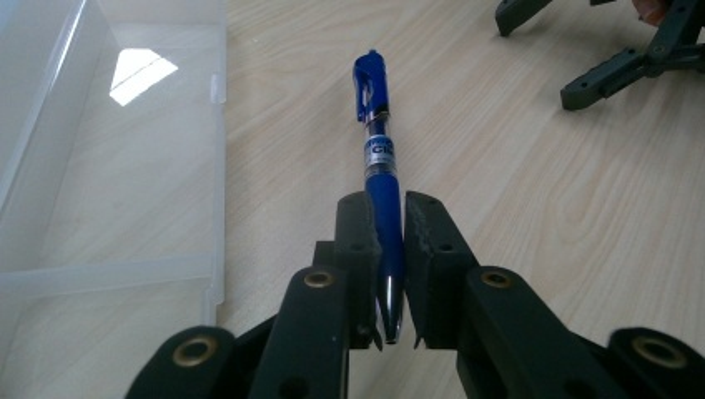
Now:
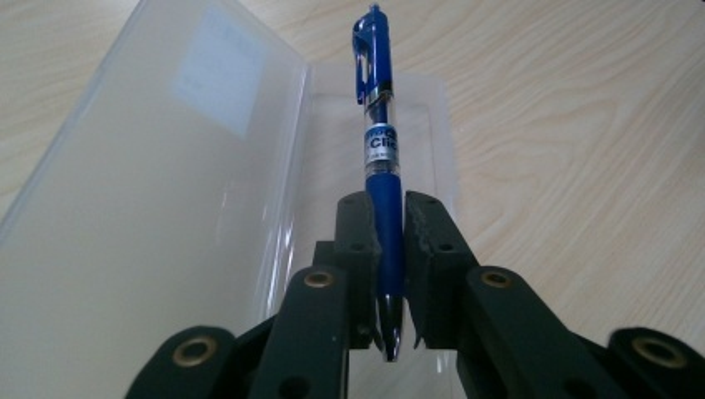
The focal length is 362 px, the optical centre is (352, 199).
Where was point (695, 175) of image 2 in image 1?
[458, 57]
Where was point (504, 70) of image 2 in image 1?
out of view
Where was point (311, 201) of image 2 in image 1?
[95, 107]
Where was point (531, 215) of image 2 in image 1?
[309, 96]
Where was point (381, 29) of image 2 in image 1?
moved
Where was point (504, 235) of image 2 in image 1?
[282, 113]
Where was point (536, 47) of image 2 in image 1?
out of view
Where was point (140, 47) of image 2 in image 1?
out of view
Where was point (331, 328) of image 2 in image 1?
on the gripper
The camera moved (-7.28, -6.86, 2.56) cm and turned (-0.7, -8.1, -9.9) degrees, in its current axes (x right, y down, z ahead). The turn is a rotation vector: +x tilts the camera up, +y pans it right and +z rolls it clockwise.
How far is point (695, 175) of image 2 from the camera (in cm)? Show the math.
Match in image 1: (458, 57)
Lens distortion: small
Without the rotation = (458, 57) rotated by (0.7, 8.1, 9.9) degrees = (542, 70)
Shift in x = 542 − 695 = -153 px
Pixels from centre = 542 − 352 = 190 px
Depth = (focal length × move right − pixels from centre × move ahead) / shift = (362 × (-7.28) − 190 × 2.56) / (-153) = (-2635.36 − 486.4) / (-153) = -3121.76 / (-153) = 20.4 cm
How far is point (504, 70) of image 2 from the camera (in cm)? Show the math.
Match in image 1: out of view, so can't triangulate
Estimated depth ≈ 23.1 cm
